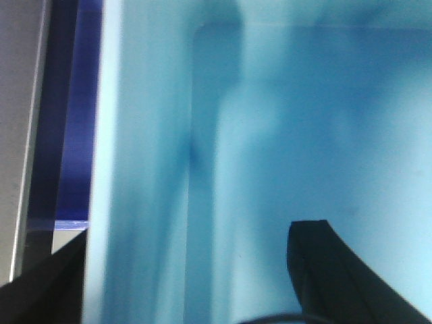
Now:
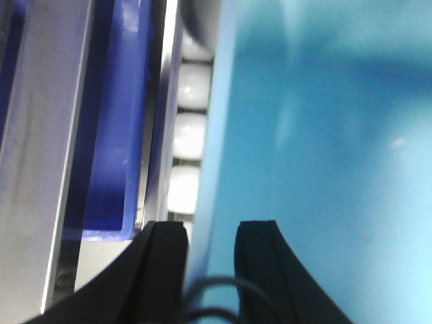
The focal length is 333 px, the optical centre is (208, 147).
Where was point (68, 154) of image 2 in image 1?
[29, 135]
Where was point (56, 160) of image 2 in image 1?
[15, 142]
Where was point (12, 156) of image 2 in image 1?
out of view
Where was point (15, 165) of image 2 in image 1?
out of view
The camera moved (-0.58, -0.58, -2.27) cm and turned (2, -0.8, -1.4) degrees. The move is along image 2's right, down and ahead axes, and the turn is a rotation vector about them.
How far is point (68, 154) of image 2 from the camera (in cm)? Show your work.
In image 1: (29, 135)
Lens distortion: small
With the camera's turn undone = (29, 135) rotated by (-2, 0.8, 1.4) degrees = (35, 142)
Disparity in x = 35 - 68 = -33 px
Pixels from centre = 35 - 208 = -173 px
Depth = (focal length · move right - pixels from centre · move ahead) / disparity = (333 · (-0.58) - (-173) · (-2.27)) / (-33) = (-193.14 - 392.71) / (-33) = -585.85 / (-33) = 17.8 cm
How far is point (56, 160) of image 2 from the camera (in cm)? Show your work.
In image 1: (15, 142)
Lens distortion: small
With the camera's turn undone = (15, 142) rotated by (-2, 0.8, 1.4) degrees = (21, 149)
Disparity in x = 21 - 56 = -35 px
Pixels from centre = 21 - 208 = -187 px
Depth = (focal length · move right - pixels from centre · move ahead) / disparity = (333 · (-0.58) - (-187) · (-2.27)) / (-35) = (-193.14 - 424.49) / (-35) = -617.63 / (-35) = 17.6 cm
